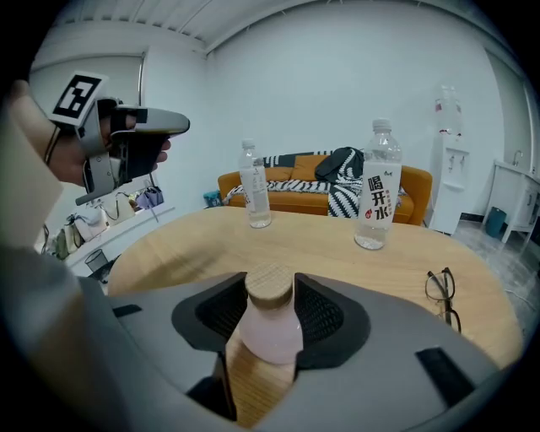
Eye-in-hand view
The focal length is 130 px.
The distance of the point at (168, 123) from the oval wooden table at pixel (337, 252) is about 0.3 meters.
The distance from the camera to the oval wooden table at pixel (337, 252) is 0.2 meters.
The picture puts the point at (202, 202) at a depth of 1.8 meters.
